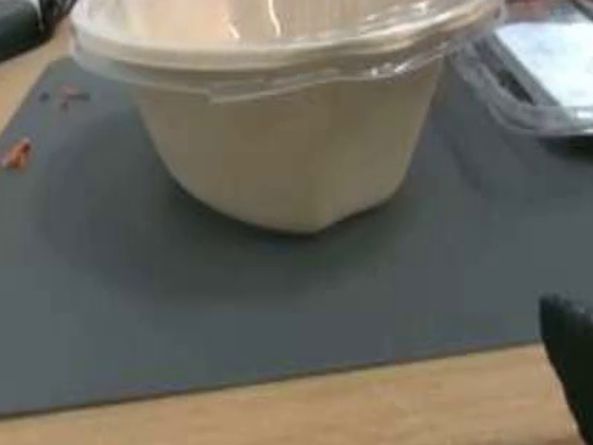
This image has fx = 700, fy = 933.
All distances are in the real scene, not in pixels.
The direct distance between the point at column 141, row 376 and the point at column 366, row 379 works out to 7.0 cm.
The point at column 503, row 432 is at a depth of 18.8 cm.
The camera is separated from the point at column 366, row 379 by 20.8 cm.
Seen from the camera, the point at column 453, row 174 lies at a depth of 30.9 cm.
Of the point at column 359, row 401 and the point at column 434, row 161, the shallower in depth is the point at column 359, row 401.
